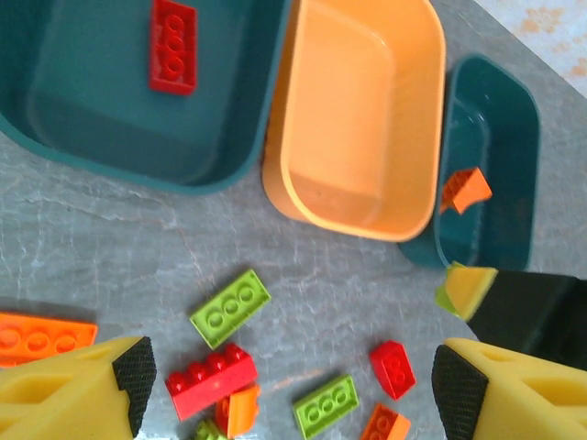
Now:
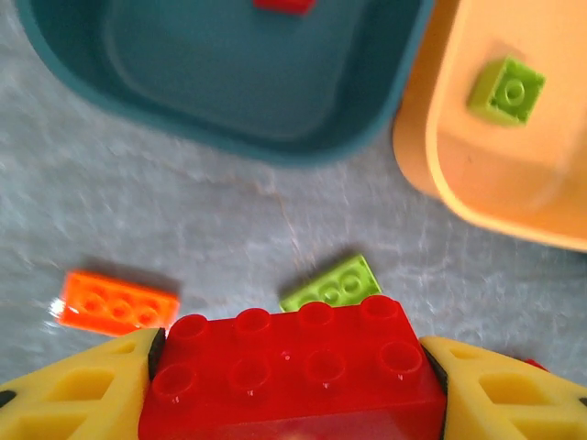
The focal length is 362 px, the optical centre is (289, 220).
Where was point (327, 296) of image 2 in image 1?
[228, 307]
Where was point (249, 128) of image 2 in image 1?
[152, 177]
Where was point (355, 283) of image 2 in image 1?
[249, 293]
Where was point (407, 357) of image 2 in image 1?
on the gripper
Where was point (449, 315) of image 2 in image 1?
[326, 314]
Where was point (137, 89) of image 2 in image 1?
[54, 148]
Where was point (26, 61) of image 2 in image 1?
out of view
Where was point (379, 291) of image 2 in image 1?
[269, 298]
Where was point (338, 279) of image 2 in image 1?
[235, 291]
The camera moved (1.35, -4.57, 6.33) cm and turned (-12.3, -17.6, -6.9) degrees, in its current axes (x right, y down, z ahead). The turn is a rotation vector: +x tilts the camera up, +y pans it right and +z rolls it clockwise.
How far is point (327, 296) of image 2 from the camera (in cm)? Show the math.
In image 1: (228, 307)
Lens distortion: small
Corrected for the turn = (228, 307) rotated by (12.3, 17.6, 6.9) degrees = (335, 226)
Disparity in y = 226 - 296 = -70 px
Pixels from centre = 226 - 220 = 6 px
Depth = (focal length * move down - pixels from centre * move ahead) / disparity = (362 * (-4.57) - 6 * 6.33) / (-70) = (-1654.34 - 37.98) / (-70) = -1692.32 / (-70) = 24.2 cm
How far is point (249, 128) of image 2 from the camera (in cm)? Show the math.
In image 1: (152, 177)
Lens distortion: small
Corrected for the turn = (152, 177) rotated by (12.3, 17.6, 6.9) degrees = (276, 90)
Disparity in y = 90 - 128 = -38 px
Pixels from centre = 90 - 220 = -130 px
Depth = (focal length * move down - pixels from centre * move ahead) / disparity = (362 * (-4.57) - (-130) * 6.33) / (-38) = (-1654.34 - (-822.9)) / (-38) = -831.44 / (-38) = 21.9 cm
